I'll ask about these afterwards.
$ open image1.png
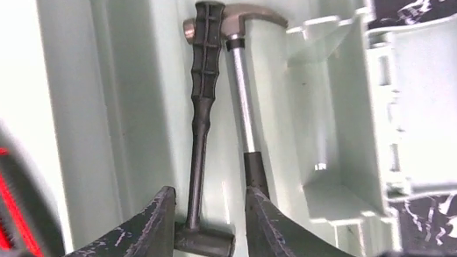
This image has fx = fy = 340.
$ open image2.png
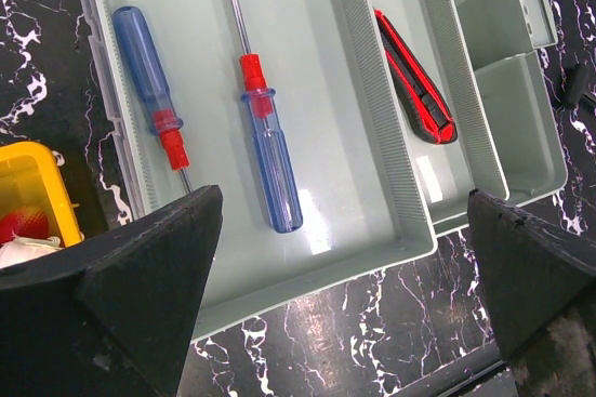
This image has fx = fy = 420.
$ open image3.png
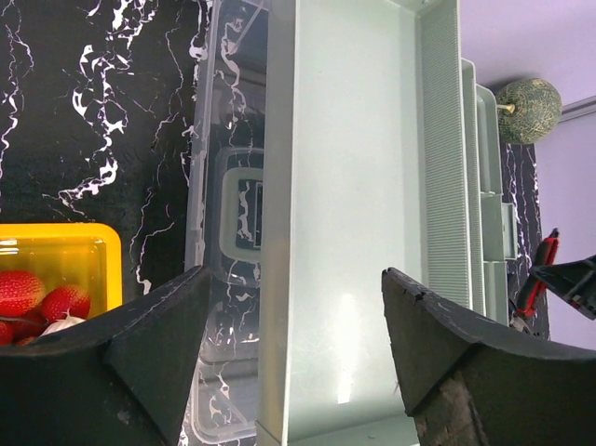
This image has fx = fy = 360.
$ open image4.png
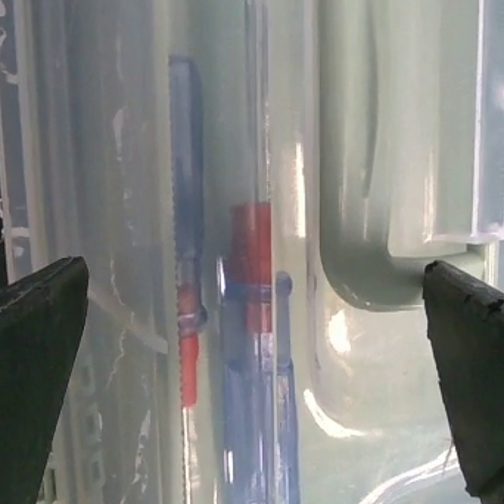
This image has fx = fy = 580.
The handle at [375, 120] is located 50 millimetres from the end effector's fingertips.
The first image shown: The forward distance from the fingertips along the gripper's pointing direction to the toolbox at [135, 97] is 154 millimetres.
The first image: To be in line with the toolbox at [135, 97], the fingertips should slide 69 millimetres left.
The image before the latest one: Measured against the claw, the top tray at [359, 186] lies right.
